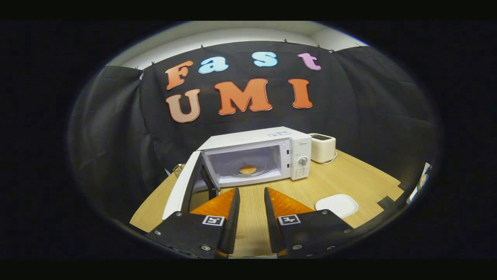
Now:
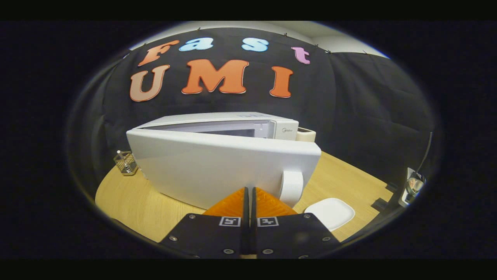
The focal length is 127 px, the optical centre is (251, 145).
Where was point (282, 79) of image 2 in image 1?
[301, 90]
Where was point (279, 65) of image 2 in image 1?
[294, 77]
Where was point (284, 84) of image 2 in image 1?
[303, 95]
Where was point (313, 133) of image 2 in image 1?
[334, 139]
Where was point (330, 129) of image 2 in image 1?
[354, 131]
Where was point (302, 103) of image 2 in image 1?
[324, 110]
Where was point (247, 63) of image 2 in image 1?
[266, 81]
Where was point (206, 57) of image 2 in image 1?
[228, 79]
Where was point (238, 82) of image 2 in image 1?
[264, 100]
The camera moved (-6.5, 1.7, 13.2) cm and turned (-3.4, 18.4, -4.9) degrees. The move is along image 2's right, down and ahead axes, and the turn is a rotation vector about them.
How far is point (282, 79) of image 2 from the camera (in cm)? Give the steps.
Same point in image 1: (301, 90)
Lens distortion: too large to triangulate
Depth by eye ~ 71.8 cm
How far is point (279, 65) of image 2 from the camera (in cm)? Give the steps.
Same point in image 1: (294, 77)
Lens distortion: too large to triangulate
Depth by eye ~ 67.0 cm
